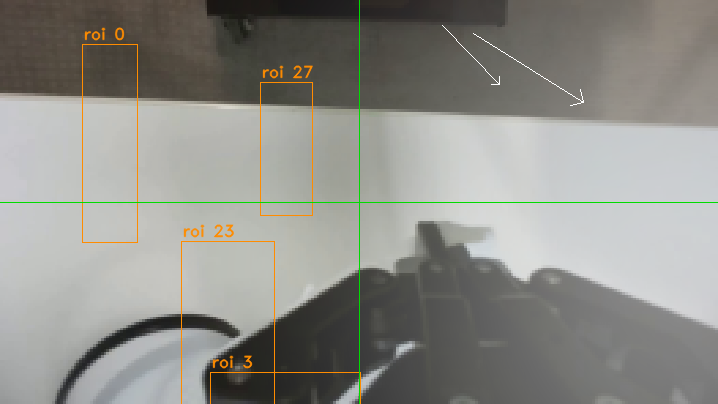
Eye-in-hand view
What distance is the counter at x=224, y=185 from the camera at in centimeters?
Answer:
~21.3 centimeters.
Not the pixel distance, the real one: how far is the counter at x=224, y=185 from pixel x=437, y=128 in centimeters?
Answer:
~12.0 centimeters.
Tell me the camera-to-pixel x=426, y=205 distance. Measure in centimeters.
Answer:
~24.0 centimeters.
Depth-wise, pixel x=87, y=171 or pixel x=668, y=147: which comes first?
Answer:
Pixel x=87, y=171.
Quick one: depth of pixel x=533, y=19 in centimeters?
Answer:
~100.2 centimeters.
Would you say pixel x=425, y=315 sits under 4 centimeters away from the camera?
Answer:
Nope.
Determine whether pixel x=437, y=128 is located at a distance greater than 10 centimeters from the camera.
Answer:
Yep.
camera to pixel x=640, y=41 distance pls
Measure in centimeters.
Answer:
~108.0 centimeters.
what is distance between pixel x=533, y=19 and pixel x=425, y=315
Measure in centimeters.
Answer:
~110.0 centimeters.
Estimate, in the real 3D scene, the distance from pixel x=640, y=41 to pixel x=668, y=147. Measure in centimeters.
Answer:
~104.6 centimeters.
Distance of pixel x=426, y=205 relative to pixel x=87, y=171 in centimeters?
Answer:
~17.6 centimeters.
